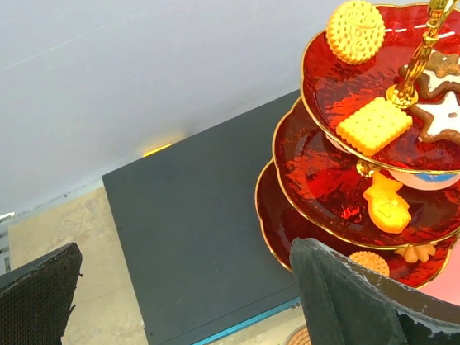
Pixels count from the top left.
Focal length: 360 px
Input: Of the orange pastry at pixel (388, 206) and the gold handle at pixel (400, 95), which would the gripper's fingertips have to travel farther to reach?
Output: the orange pastry
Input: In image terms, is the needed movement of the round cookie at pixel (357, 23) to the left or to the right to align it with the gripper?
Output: left
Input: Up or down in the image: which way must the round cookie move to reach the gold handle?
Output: down
